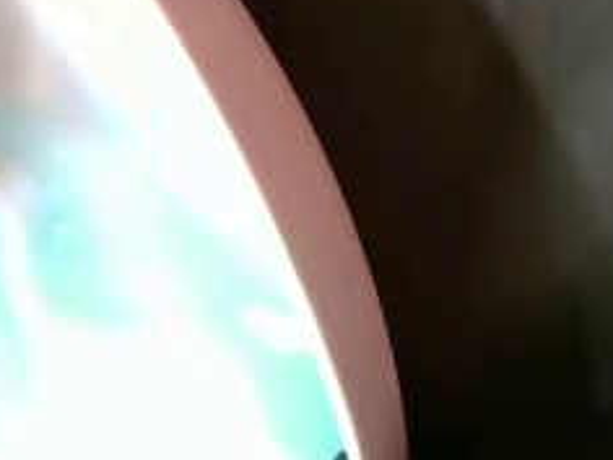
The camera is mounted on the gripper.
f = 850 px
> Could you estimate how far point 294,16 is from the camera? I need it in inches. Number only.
3.5
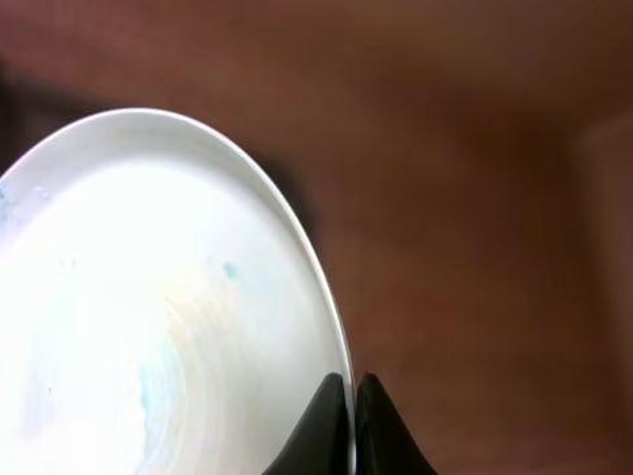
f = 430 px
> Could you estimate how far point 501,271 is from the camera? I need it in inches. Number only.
18.4
